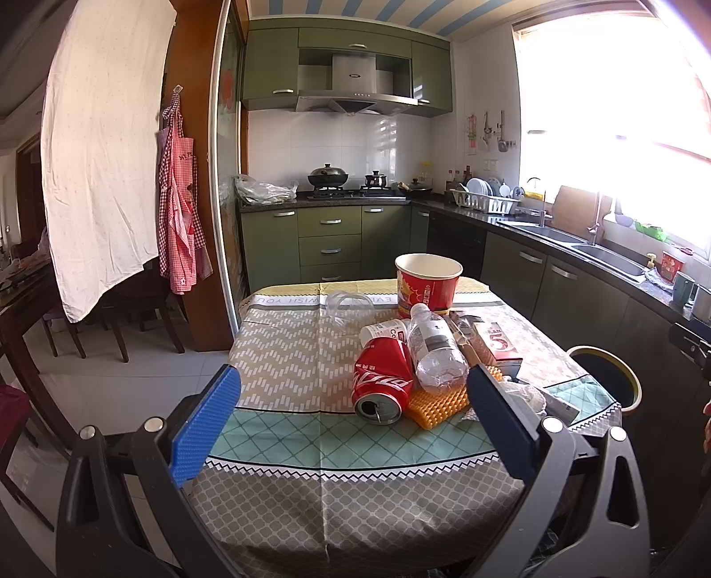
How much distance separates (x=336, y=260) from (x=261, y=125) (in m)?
1.370

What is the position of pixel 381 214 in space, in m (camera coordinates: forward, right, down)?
(2.004, 0.215, -0.582)

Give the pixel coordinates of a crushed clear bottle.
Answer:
[433, 351]

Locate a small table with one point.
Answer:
(289, 356)

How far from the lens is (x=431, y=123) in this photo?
7.393 ft

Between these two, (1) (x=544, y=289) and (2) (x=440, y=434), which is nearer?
(2) (x=440, y=434)

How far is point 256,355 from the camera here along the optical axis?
0.421 m

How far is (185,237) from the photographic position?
3.700ft

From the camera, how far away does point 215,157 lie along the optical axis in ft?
3.526

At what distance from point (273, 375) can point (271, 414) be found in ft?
0.260

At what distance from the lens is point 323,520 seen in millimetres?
184

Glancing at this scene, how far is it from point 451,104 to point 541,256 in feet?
5.883

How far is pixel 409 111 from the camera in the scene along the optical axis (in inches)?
81.94

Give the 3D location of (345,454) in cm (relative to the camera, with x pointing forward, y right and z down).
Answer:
(26.1, -0.8, 17.7)

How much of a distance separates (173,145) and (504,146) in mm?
2076

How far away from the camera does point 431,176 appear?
2.379 m

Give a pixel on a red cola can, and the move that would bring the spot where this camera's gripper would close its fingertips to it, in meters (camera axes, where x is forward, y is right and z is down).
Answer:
[382,383], offset (0.157, 0.033, 0.065)

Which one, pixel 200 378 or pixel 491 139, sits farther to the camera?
pixel 491 139

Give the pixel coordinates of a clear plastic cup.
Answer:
(349, 307)

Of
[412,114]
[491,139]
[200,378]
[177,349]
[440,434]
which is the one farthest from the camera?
[412,114]

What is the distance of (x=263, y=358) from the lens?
414 millimetres
